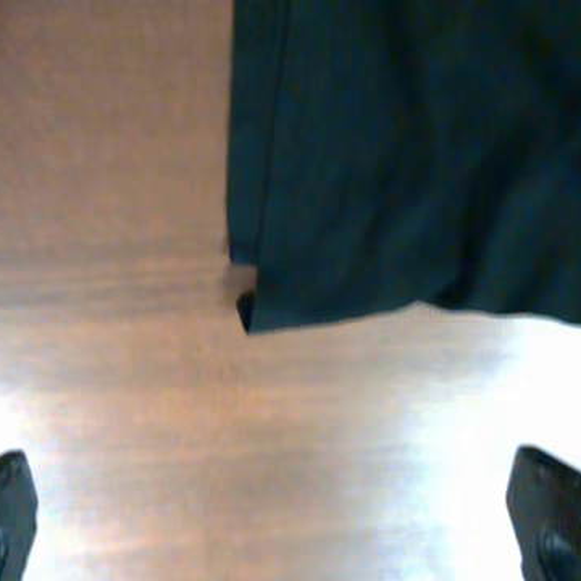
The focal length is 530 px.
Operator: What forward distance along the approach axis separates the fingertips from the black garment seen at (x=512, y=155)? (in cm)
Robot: Around 23 cm.
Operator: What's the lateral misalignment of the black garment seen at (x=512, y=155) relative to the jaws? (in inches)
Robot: Right: 5 in.
